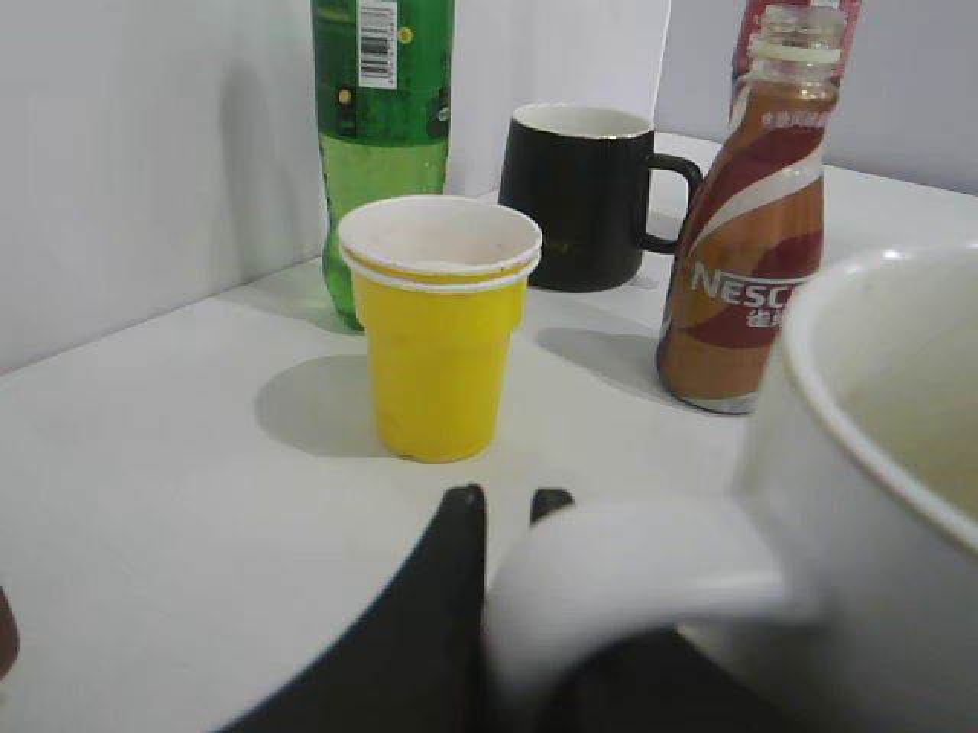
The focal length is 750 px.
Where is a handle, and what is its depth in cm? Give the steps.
Location: (602, 573)
Endpoints: (484, 634), (761, 538)
Size in the image = √((761 - 484)² + (634 - 538)²) = 293 px
Actual size ≈ 2.9 cm
Depth = focal length · actual size / size in the image = 750 · 2.9 / 293 = 7.4 cm
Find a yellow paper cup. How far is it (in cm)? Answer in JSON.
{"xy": [436, 335], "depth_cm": 24.7}
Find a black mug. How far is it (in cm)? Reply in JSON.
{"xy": [578, 164], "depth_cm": 38.9}
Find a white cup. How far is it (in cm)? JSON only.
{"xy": [822, 581], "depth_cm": 7.4}
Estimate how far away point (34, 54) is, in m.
0.283
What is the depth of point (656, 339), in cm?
37.7
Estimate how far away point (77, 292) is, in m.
0.327
